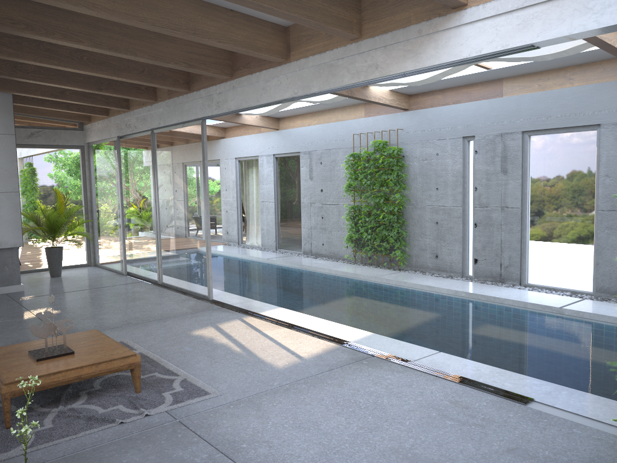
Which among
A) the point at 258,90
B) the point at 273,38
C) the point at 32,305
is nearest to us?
the point at 273,38

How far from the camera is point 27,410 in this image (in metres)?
4.24

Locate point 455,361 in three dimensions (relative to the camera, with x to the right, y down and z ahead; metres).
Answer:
(1.44, 1.27, 5.21)

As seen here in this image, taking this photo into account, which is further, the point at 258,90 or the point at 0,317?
the point at 0,317

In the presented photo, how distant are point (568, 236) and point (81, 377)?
699cm

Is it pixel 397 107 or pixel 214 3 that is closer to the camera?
pixel 214 3

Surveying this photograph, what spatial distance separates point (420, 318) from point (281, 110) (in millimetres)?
6986

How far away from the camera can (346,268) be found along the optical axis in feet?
35.4

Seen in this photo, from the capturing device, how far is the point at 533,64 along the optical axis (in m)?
7.89

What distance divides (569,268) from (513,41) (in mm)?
5185

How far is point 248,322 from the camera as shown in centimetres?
685

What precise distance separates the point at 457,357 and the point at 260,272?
6241mm

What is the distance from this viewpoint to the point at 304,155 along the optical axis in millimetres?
12661

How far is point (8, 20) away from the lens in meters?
5.29

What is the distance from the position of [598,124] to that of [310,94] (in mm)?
4435

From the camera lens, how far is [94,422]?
4.01m

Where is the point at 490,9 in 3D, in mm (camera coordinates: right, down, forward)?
(1387, -1691, 4080)

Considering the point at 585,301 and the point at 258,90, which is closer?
the point at 258,90

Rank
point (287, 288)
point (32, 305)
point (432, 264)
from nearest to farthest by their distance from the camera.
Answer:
1. point (32, 305)
2. point (287, 288)
3. point (432, 264)

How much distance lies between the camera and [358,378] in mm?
4805

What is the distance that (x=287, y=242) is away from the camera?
13.6m

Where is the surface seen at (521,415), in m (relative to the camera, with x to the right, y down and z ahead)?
(1.59, 1.38, 3.99)

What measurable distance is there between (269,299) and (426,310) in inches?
96.7
